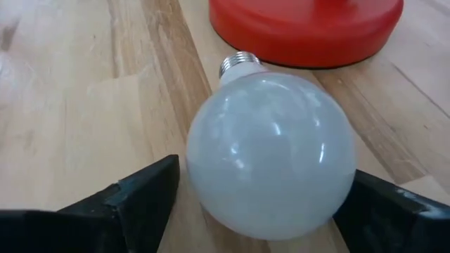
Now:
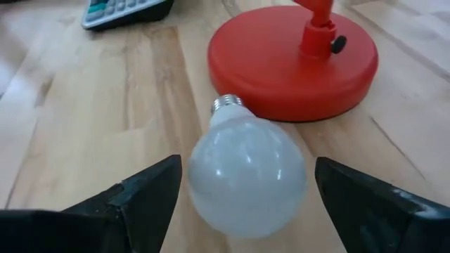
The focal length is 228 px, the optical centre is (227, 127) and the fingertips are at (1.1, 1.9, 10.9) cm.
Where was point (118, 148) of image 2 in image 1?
[108, 97]
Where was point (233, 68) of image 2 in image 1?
[241, 5]
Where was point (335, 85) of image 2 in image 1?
[357, 26]
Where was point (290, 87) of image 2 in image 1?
[309, 25]
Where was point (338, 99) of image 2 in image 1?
[359, 43]
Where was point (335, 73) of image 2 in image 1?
[357, 12]
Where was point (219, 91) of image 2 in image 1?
[222, 36]
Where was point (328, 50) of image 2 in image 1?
out of view
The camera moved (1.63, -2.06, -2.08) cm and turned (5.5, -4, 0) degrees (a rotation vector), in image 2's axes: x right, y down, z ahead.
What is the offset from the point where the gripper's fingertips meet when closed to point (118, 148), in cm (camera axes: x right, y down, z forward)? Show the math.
Match in image 1: (108, 97)
Lens distortion: small
Without the rotation = (108, 97) rotated by (-5.5, 4, 0) degrees = (128, 120)
Disparity in y = 120 − 148 = -28 px
Pixels from centre = 120 − 127 = -7 px
Depth = (focal length × move down − pixels from centre × move ahead) / disparity = (228 × (-2.06) − (-7) × (-2.08)) / (-28) = (-469.68 − 14.56) / (-28) = -484.24 / (-28) = 17.3 cm
Right of the camera = (x − centre x) × depth / focal length = (118 − 227) × 17.3 / 228 = -8.3 cm
Down from the camera = (y − centre y) × depth / focal length = (148 − 127) × 17.3 / 228 = 1.6 cm
Offset = (right, down, depth) − fingertips = (-8.3, 1.6, 17.3) − (1.1, 1.9, 10.9) = (-9.4, -0.3, 6.4) cm
Between the fingers? no
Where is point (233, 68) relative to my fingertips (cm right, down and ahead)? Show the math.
Match in image 1: (241, 5)
Lens distortion: small
Without the rotation = (241, 5) rotated by (-5.5, 4, 0) degrees = (256, 31)
Disparity in y = 31 − 68 = -37 px
Pixels from centre = 31 − 127 = -96 px
Depth = (focal length × move down − pixels from centre × move ahead) / disparity = (228 × (-2.06) − (-96) × (-2.08)) / (-37) = (-469.68 − 199.68) / (-37) = -669.36 / (-37) = 18.1 cm
Right of the camera = (x − centre x) × depth / focal length = (233 − 227) × 18.1 / 228 = 0.5 cm
Down from the camera = (y − centre y) × depth / focal length = (68 − 127) × 18.1 / 228 = -4.7 cm
Offset = (right, down, depth) − fingertips = (0.5, -4.7, 18.1) − (1.1, 1.9, 10.9) = (-0.6, -6.6, 7.2) cm
Between the fingers? no
